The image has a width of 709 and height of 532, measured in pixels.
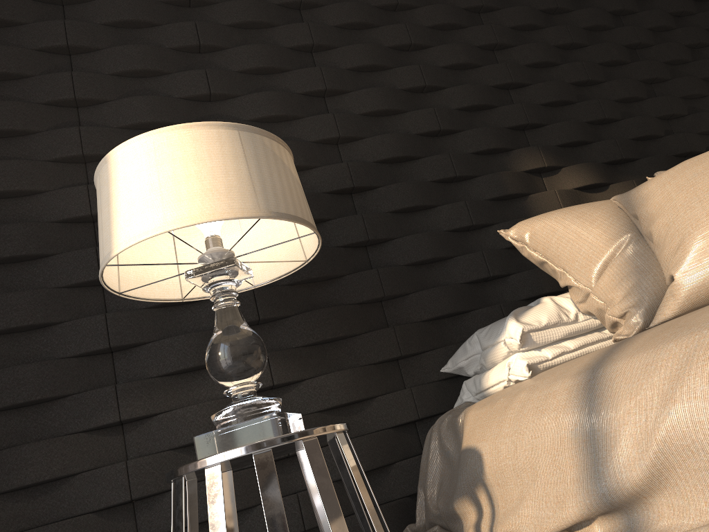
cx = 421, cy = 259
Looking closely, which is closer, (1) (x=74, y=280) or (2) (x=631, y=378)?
(2) (x=631, y=378)

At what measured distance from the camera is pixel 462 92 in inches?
94.6

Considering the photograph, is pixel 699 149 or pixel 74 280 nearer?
pixel 74 280

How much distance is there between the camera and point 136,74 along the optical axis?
1.99 metres

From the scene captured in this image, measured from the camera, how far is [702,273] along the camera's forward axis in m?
1.19

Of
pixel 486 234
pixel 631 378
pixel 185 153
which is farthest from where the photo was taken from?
pixel 486 234

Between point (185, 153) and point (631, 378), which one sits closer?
point (631, 378)

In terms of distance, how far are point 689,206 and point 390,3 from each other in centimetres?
164

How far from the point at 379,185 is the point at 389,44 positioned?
2.09 feet

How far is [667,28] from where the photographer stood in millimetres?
3042

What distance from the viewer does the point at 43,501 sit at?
1493 millimetres

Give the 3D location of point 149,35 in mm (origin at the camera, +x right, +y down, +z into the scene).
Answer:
(-923, -760, 2066)

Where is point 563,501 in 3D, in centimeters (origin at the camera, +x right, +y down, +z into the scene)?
(25, 42, 107)

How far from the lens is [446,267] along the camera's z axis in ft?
6.93

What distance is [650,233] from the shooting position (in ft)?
4.58

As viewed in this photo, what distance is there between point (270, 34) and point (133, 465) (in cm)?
152

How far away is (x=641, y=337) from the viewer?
1131 millimetres

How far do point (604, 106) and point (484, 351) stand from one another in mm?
1441

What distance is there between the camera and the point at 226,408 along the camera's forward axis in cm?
119

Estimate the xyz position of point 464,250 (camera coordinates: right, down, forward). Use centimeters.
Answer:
(15, -3, 217)

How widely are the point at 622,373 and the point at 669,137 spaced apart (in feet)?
6.65

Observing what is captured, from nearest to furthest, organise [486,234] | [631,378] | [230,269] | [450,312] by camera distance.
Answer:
[631,378]
[230,269]
[450,312]
[486,234]

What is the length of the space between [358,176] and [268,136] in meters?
0.79
